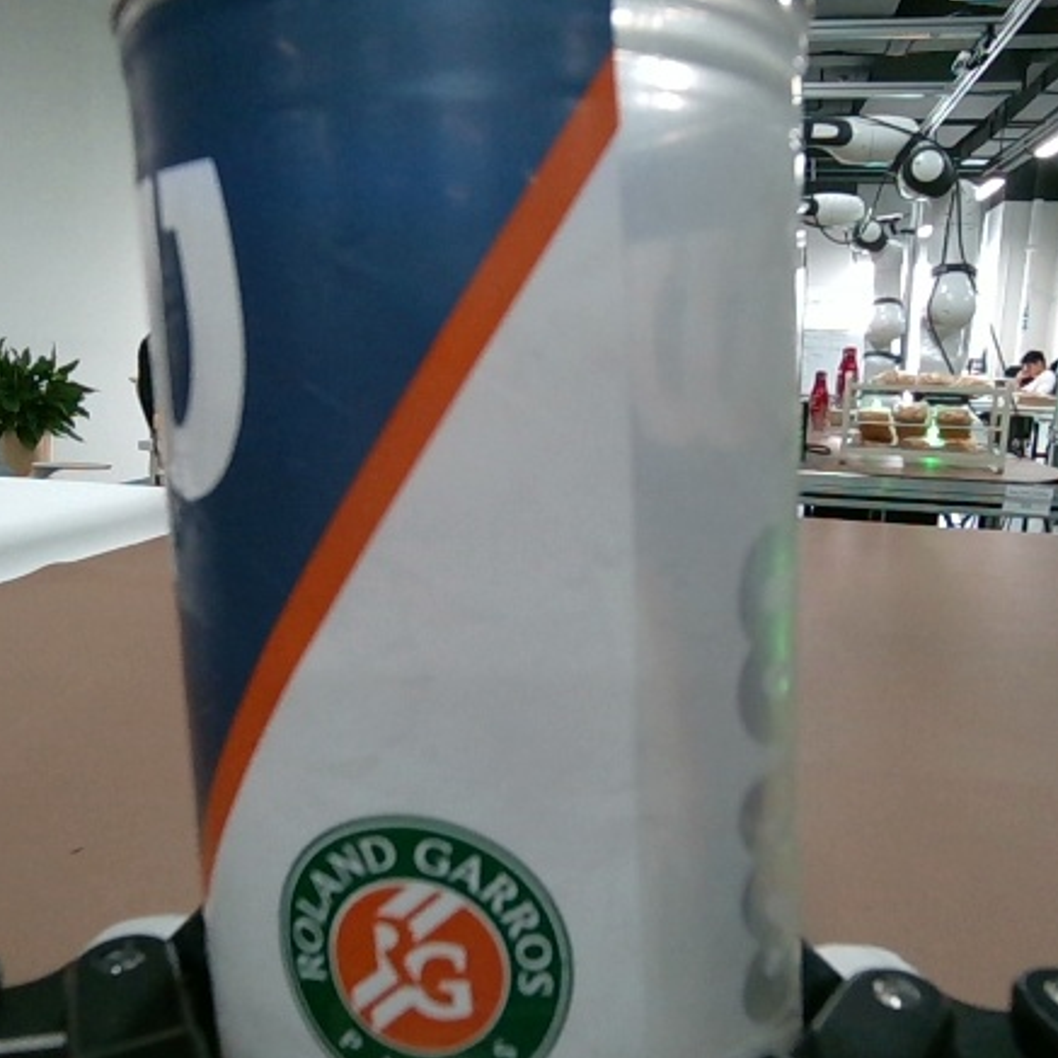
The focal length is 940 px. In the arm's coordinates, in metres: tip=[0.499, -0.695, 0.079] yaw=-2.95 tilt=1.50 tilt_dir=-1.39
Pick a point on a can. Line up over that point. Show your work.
Can: pixel (468, 202)
Where the gripper would land: below the image
Gap right in the image ≈ 0.000 m
Gap up in the image ≈ -0.068 m (measured parallel to the ground, though from here the point appears above the landing spot)
Image right, in the arm's axes = (cos(yaw), sin(yaw)) = (cos(-2.95), sin(-2.95)) = (-0.982, -0.190)
Image up, in the arm's axes = (-sin(yaw), cos(yaw)) = (0.190, -0.982)
Move = gap right × image right + gap up × image up = 0.000 × (-0.982, -0.190) + (-0.068) × (0.190, -0.982) = (-0.013, 0.067) m
Target = tip + move = (0.499, -0.695) + (-0.013, 0.067) = (0.486, -0.628) m
Length of the move = √((-0.013)² + 0.067²) = 0.068 m
Lined up already (within 0.02 m)? 0.068 ≥ 0.02, so no
